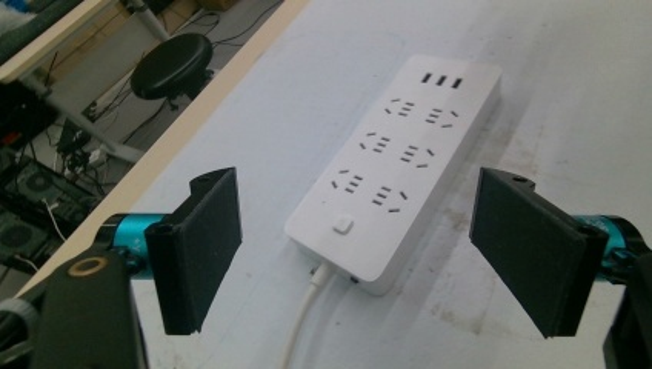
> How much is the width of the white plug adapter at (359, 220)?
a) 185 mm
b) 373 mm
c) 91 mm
c
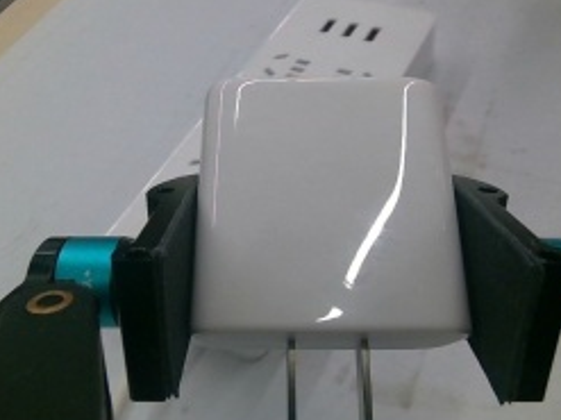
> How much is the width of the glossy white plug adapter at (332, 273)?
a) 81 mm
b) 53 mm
b
